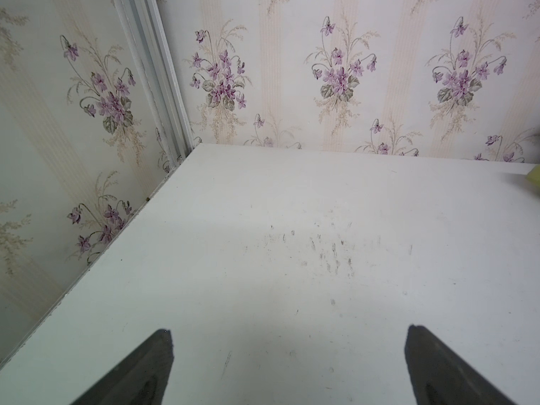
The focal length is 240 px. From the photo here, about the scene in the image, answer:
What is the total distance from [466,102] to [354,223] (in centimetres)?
32.4

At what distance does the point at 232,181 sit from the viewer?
0.411 metres

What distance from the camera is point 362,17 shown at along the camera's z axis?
38.6cm

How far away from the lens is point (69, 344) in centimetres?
23.3

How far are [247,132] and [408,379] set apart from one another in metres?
0.459

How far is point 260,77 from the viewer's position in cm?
46.5

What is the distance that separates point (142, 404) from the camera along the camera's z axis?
0.083 m

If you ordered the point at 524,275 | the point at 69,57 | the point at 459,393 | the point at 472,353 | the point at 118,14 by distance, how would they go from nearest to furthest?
the point at 459,393 → the point at 472,353 → the point at 524,275 → the point at 69,57 → the point at 118,14

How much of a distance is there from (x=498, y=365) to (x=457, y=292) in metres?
0.064

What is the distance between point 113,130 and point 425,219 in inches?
18.91

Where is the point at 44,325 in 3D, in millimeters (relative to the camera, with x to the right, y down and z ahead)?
(-214, 110, 249)

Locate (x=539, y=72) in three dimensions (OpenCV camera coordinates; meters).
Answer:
(0.453, -0.204, 0.364)

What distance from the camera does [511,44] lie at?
1.169 feet

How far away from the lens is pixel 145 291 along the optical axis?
0.876 ft

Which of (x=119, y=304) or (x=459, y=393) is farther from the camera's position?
(x=119, y=304)

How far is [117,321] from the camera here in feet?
0.805

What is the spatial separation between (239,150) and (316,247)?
0.275 metres

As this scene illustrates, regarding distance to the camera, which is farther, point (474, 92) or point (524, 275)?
point (474, 92)

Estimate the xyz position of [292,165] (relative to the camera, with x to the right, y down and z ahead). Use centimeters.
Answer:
(4.2, -6.4, 43.9)

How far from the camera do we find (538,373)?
0.175 m

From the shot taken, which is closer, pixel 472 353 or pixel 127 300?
pixel 472 353

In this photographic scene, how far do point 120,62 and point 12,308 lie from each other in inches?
13.36

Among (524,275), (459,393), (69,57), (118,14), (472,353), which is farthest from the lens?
(118,14)
